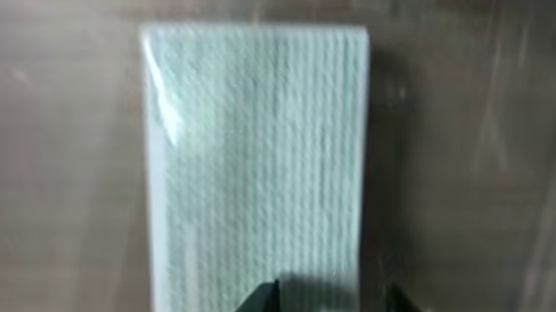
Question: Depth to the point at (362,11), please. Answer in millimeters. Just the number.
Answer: 116

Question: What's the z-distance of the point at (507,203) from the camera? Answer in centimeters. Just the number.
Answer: 11.7

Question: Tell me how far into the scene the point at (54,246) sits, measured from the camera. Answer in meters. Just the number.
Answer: 0.145

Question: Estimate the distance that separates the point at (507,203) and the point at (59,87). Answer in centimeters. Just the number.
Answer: 13.8

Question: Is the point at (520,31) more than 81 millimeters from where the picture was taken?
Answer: Yes.

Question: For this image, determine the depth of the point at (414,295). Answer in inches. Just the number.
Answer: 5.0

